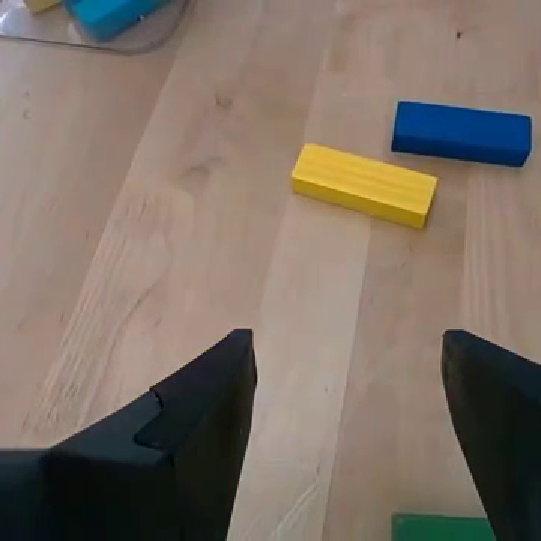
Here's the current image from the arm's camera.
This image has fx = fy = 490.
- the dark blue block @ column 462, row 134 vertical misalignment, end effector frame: up 38 millimeters
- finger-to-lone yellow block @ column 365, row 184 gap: 153 millimeters
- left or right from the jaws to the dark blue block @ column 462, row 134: right
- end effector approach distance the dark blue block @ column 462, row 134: 169 millimeters
